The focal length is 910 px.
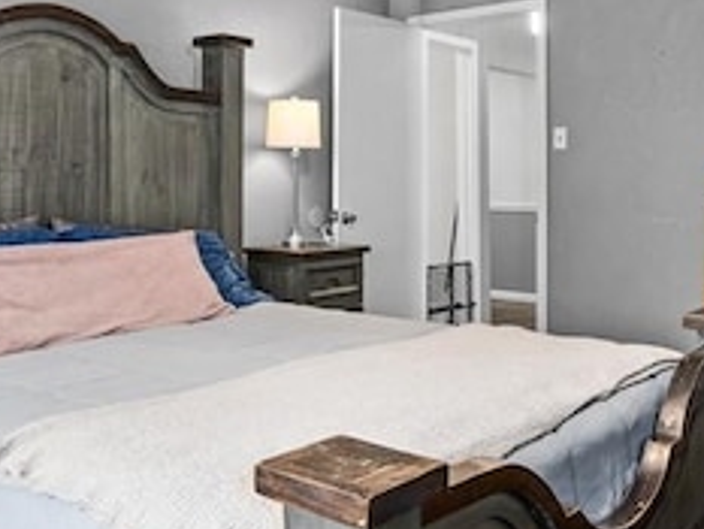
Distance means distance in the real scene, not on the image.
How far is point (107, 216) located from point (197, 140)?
58 centimetres

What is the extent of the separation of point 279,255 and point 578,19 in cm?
202

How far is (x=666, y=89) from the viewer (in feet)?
14.6

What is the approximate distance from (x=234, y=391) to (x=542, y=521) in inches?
28.4

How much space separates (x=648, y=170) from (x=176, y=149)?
2.31 meters

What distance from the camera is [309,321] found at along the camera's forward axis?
3.17 metres

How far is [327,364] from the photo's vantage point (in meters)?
2.41

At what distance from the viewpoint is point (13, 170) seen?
3280 millimetres

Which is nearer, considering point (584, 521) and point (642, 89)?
point (584, 521)

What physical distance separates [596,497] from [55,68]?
2.45m

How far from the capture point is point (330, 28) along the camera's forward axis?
4960 mm

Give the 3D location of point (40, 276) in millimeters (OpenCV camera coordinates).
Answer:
(-961, 33, 2750)

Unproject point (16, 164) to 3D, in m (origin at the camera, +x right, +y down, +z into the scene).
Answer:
(-1.25, -0.37, 3.29)

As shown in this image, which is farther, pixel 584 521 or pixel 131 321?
pixel 131 321

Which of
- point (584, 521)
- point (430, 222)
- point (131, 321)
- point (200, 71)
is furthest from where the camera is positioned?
point (430, 222)

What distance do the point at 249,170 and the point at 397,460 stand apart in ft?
10.8

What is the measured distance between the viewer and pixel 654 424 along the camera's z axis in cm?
241

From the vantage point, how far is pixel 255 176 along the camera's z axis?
4.55m

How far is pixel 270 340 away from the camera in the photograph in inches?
111

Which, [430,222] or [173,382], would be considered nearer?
[173,382]

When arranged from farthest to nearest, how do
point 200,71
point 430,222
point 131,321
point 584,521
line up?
1. point 430,222
2. point 200,71
3. point 131,321
4. point 584,521

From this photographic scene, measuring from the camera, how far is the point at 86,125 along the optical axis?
3.49m

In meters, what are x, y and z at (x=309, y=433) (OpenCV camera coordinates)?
(-0.09, 0.32, 1.78)
